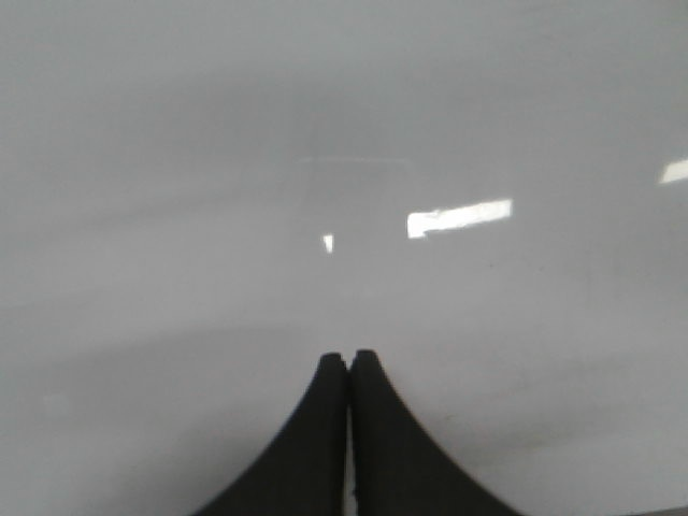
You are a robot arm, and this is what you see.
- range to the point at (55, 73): 5.9 inches.
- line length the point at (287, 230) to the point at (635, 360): 4.2 inches.
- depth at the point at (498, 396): 6.1 inches.
